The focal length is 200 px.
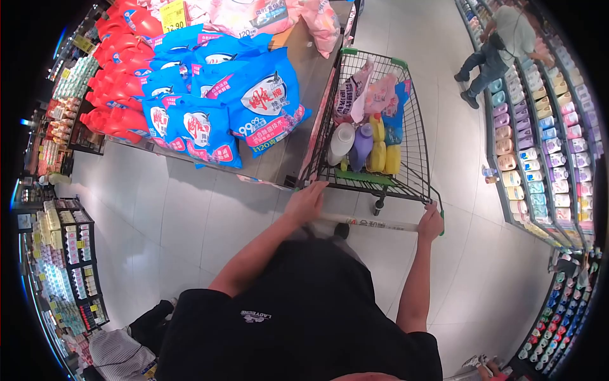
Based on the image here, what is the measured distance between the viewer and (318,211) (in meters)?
0.56

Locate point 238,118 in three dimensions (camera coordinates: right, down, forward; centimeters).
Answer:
(-22.0, -25.4, 52.7)

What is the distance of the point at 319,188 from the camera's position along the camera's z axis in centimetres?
54.1

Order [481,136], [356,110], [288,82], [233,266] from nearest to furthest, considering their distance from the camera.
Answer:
[233,266] < [288,82] < [356,110] < [481,136]

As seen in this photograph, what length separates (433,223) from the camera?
0.52 meters

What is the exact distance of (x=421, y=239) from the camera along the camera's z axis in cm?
52.7

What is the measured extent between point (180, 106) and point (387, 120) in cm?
90.8

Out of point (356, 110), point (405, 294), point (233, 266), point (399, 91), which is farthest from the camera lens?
point (399, 91)

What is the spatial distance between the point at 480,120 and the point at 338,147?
1.80 meters

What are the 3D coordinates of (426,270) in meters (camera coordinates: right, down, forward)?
(0.342, 0.202, 0.476)

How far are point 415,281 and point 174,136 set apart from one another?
37.86 inches

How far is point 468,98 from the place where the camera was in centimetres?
124.9

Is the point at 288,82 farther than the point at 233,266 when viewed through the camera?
Yes

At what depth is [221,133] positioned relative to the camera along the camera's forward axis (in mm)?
529

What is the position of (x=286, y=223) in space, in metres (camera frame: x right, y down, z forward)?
(-0.062, 0.056, 0.497)

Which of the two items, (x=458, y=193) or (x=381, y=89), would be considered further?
(x=458, y=193)

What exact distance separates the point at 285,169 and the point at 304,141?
0.12 m

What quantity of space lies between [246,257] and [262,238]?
72 millimetres

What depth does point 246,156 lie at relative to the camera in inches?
26.84

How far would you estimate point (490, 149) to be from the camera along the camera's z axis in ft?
4.09

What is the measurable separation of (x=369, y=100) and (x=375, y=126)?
162mm

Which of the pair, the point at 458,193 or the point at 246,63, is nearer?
the point at 246,63

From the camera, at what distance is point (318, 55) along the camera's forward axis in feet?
2.13
